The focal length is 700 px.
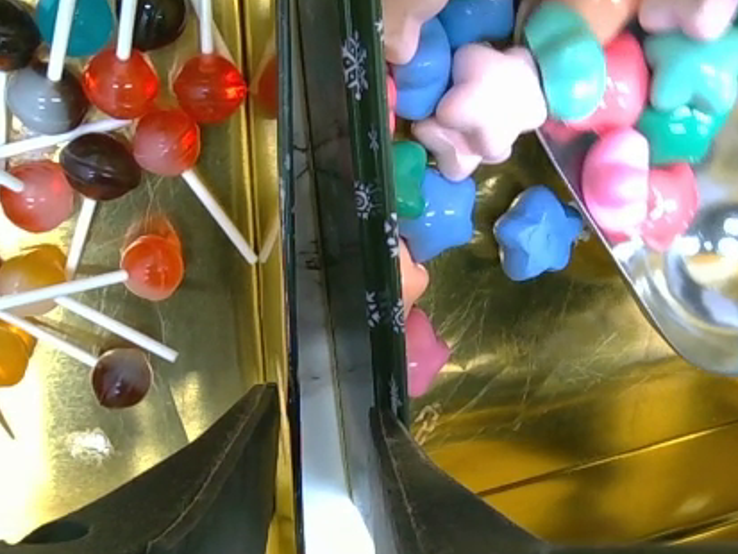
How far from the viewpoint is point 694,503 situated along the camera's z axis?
217mm

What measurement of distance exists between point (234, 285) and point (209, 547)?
0.102 metres

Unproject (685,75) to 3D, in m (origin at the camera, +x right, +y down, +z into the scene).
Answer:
(0.067, -0.042, 0.154)

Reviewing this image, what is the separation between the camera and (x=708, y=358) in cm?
17.9

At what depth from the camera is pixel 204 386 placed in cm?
18.2

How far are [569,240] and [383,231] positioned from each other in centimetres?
7.1

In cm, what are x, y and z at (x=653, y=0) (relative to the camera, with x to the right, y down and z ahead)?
(5.9, -5.7, 15.2)

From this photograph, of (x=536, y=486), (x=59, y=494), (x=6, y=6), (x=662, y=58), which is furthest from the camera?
(x=536, y=486)

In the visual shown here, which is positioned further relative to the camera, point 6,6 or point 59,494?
point 59,494

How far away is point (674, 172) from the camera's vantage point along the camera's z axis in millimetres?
169

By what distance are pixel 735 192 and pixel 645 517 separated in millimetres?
102

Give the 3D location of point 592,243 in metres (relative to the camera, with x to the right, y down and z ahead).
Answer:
(0.062, -0.009, 0.198)

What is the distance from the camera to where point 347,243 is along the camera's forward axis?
0.181 m

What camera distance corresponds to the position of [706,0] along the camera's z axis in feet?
0.476

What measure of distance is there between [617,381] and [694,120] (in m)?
0.091

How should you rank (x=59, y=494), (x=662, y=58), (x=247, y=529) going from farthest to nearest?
(x=59, y=494) > (x=662, y=58) > (x=247, y=529)

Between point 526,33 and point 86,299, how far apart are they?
11.4cm

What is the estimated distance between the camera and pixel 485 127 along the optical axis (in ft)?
0.496

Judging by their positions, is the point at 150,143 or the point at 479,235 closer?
the point at 150,143

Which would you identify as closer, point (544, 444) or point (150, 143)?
point (150, 143)

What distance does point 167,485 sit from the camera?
3.85 inches

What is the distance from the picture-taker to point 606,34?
0.499 feet

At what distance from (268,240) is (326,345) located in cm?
3.6
